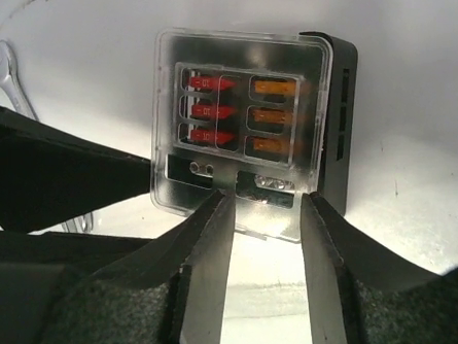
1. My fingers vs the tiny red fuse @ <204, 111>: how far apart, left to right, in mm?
Taken left-right from the claw, the tiny red fuse @ <204, 111> is located 27 mm left.
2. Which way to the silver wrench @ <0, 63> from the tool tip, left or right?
To bring the tool in line with the silver wrench @ <0, 63>, nudge it left.
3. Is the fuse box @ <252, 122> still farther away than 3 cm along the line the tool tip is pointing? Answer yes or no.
yes
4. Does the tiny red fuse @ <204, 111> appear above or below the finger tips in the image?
The tiny red fuse @ <204, 111> appears above the finger tips in the image.
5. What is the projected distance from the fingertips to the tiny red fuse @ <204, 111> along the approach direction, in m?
Depth-wise, along the approach, the tiny red fuse @ <204, 111> lies in front of the fingers by 0.051 m.
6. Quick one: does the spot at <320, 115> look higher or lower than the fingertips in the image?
In the image, the spot at <320, 115> appears higher than the fingertips.
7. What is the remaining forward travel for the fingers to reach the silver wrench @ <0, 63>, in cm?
To be level with the silver wrench @ <0, 63>, the gripper must still advance 18.0 cm.
